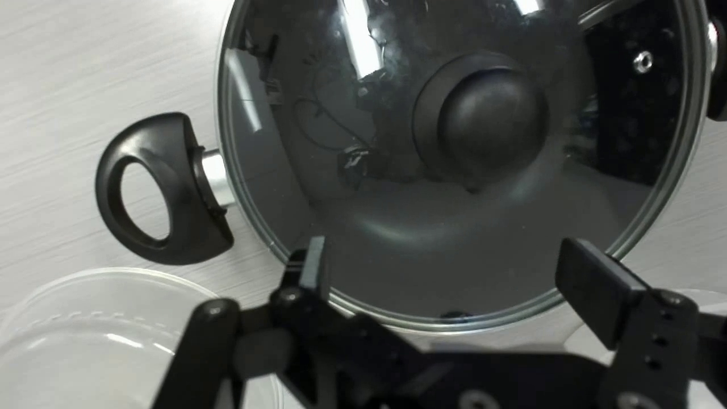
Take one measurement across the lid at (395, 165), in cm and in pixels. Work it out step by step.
True span ≈ 24.1 cm
Edges: (226, 165), (685, 165)
Apparent span = 685 - 226 = 459 px
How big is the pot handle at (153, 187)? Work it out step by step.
True span ≈ 7.7 cm
Edges: (132, 124), (180, 264)
Apparent span = √((180 - 132)² + (264 - 124)²) = 148 px
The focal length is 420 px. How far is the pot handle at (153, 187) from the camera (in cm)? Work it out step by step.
Distance = focal length · true span / apparent span = 420 · 7.7 / 148 = 21.9 cm
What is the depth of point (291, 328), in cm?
10.5
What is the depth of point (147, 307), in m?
0.321
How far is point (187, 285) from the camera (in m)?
0.343
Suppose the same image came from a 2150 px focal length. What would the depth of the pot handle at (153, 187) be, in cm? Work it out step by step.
Distance = focal length · true span / apparent span = 2150 · 7.7 / 148 = 111.9 cm
